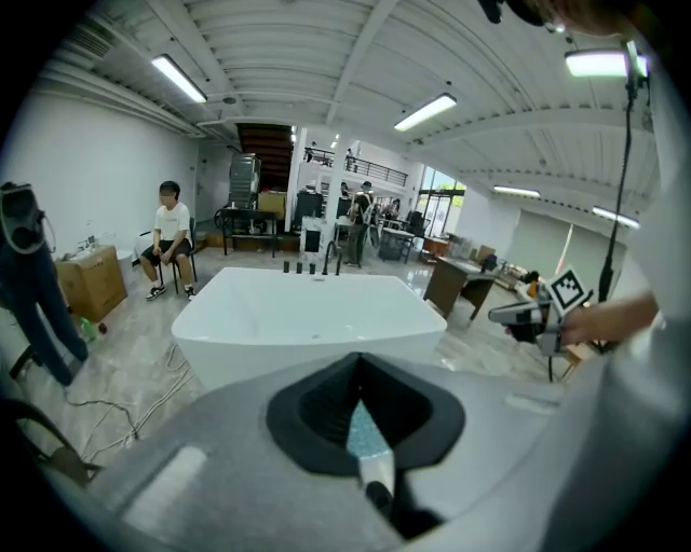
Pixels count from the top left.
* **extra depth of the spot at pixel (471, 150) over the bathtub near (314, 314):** 1.17 meters
